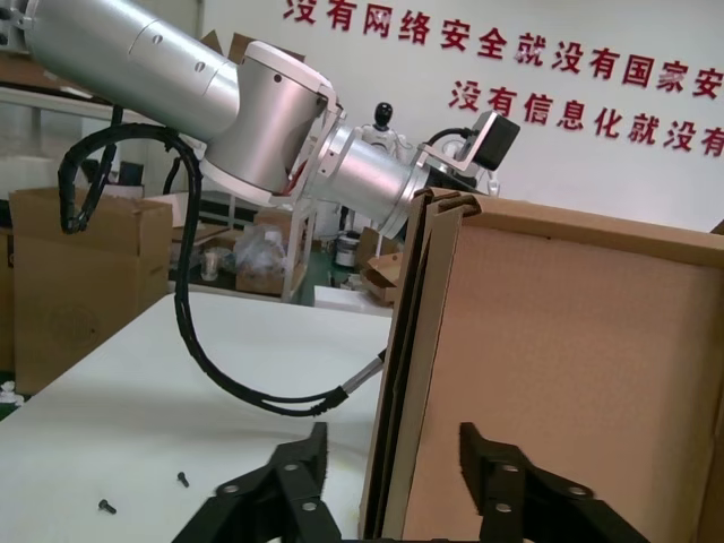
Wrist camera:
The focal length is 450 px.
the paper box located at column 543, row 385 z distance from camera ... 9.1 inches
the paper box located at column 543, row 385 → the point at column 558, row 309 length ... 1.6 inches
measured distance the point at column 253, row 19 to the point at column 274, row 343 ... 166.6 inches
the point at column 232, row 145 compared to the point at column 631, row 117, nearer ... the point at column 232, row 145
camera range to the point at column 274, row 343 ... 24.6 inches
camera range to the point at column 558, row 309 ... 9.0 inches
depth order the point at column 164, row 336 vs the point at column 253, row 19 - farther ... the point at column 253, row 19
